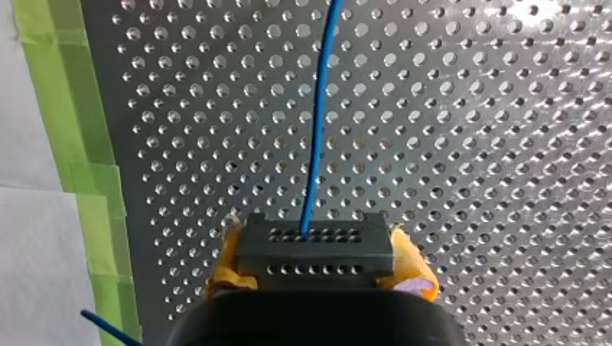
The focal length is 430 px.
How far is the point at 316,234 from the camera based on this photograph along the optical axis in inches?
4.92

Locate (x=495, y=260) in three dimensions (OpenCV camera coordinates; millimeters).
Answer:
(154, 61, 357)

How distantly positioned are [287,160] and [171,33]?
123mm

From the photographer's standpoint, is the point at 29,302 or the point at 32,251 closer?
the point at 32,251

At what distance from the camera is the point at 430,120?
0.316 metres

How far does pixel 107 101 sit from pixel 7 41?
8.1 centimetres

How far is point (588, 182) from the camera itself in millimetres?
326

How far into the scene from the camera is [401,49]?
29.9 cm

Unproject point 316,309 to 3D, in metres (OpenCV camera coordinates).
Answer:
(0.002, 0.023, 0.081)

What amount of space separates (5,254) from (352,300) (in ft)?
1.414

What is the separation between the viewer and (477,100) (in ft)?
1.012

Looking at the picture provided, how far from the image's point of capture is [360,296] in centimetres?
8.5

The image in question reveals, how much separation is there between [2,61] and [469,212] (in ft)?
1.225

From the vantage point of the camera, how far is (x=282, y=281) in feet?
0.390

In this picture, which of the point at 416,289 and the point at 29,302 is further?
the point at 29,302

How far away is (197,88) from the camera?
1.056 feet

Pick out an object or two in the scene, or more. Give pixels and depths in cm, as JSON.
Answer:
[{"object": "connector", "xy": [315, 250], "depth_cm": 11.6}]

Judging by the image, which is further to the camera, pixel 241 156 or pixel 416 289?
pixel 241 156
